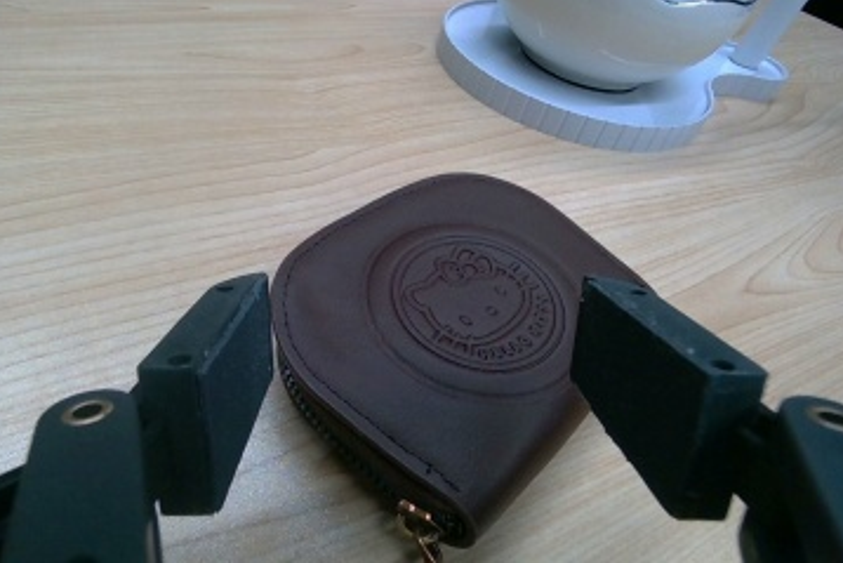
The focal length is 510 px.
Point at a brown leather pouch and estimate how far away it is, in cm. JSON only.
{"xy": [425, 295], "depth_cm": 14.1}
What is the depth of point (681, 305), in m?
0.197
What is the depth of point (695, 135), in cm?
29.2
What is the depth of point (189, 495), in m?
0.073
